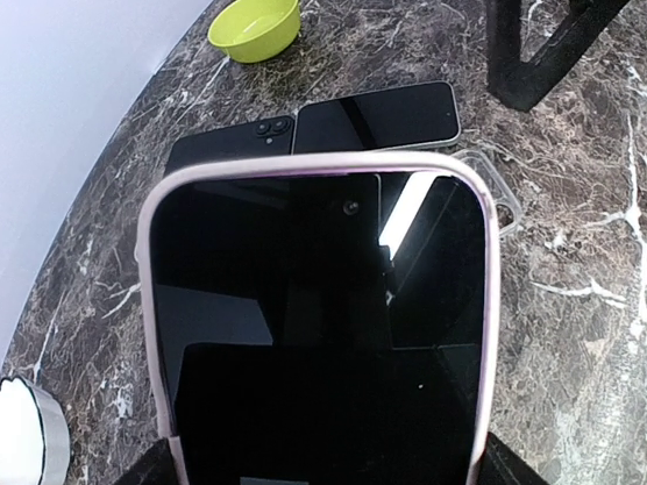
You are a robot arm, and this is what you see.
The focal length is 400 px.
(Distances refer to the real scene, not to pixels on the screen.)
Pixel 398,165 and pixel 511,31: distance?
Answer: Just about 3.0 inches.
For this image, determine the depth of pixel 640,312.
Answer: The camera is 8.2 inches from pixel 640,312.
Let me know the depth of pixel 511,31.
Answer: Estimated at 4.2 inches.
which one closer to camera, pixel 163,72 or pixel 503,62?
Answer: I'd say pixel 503,62.
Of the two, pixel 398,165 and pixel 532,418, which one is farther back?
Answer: It's pixel 532,418.
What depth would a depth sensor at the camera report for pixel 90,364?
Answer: 13.4 inches from the camera.
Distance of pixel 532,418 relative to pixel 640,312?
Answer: Straight line: 4.1 inches.
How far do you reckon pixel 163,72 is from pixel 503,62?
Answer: ~20.6 inches
